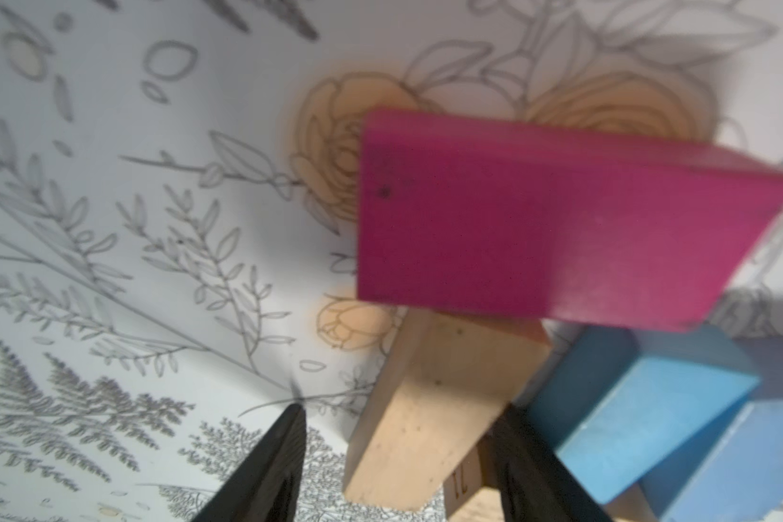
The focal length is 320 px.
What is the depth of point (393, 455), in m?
0.082
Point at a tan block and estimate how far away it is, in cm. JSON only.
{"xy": [452, 347], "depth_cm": 6.1}
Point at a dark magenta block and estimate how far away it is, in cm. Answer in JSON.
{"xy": [551, 218], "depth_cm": 4.7}
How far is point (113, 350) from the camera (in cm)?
8.6
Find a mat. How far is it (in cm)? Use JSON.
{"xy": [132, 198], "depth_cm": 6.3}
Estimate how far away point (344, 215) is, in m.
0.064
